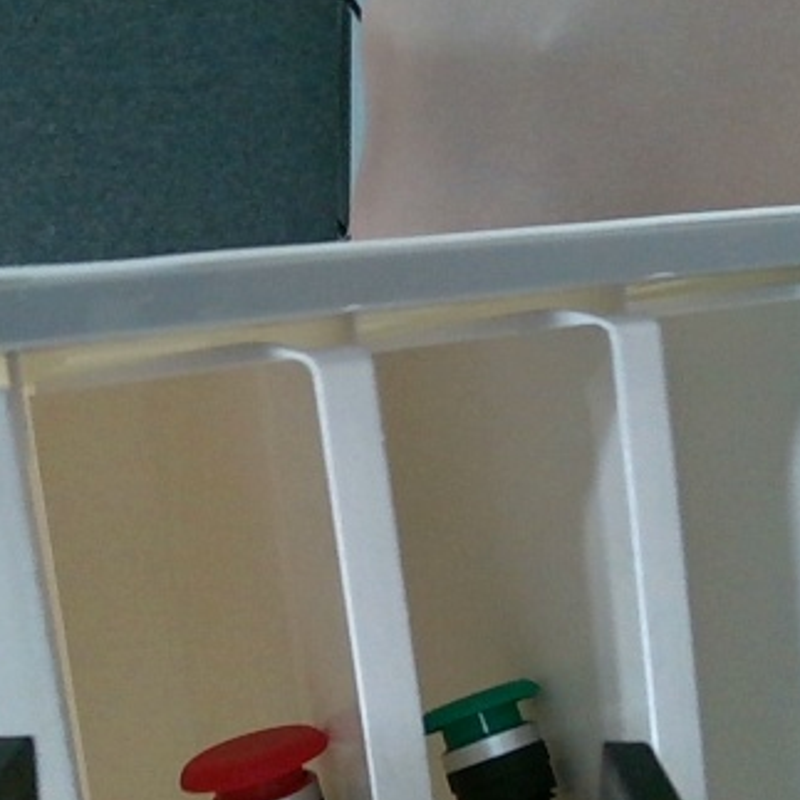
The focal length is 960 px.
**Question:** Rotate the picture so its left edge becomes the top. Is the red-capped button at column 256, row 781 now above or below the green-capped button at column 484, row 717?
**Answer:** Above.

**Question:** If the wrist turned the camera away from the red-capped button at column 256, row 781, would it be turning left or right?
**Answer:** Right.

